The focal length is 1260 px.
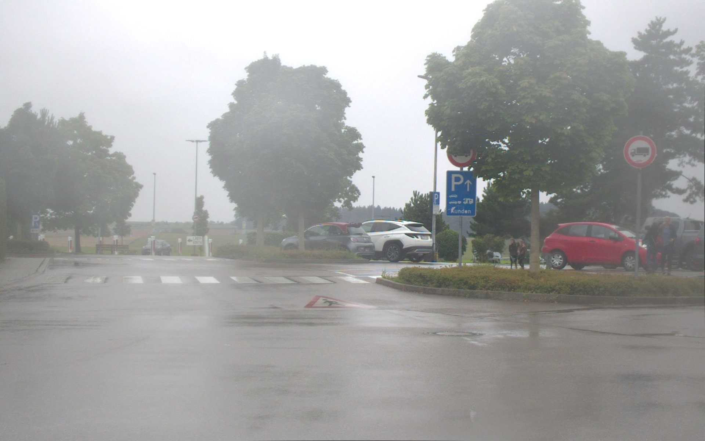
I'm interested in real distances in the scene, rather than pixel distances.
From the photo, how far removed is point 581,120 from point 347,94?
868 inches

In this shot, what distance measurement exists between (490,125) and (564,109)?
146 cm

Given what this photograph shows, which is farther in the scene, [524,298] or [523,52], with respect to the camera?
[523,52]

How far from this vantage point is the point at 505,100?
2290cm

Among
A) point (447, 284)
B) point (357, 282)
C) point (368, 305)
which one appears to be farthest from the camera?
point (357, 282)

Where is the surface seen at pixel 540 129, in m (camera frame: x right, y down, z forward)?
(3.54, -1.59, 23.38)

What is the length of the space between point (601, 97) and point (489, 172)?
2931 millimetres

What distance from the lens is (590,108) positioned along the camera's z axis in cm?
2287

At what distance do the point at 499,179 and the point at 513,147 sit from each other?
71 centimetres

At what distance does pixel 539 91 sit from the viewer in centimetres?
2272

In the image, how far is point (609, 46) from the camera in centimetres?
2391

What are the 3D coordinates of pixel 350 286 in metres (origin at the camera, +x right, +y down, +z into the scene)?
(0.00, 1.41, 25.56)

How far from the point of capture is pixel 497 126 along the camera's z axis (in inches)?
933

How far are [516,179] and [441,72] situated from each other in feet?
8.34

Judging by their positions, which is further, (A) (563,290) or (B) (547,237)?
(B) (547,237)

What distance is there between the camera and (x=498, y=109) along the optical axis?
22954mm

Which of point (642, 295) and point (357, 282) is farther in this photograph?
point (357, 282)

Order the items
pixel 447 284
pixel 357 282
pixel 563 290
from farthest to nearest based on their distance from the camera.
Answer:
pixel 357 282 > pixel 447 284 > pixel 563 290

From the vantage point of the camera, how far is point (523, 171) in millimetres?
23413

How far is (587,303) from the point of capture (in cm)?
2207

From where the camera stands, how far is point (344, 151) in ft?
144

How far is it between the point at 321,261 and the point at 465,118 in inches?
743

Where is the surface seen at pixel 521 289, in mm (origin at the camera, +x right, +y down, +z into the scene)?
(3109, 1330, 22819)
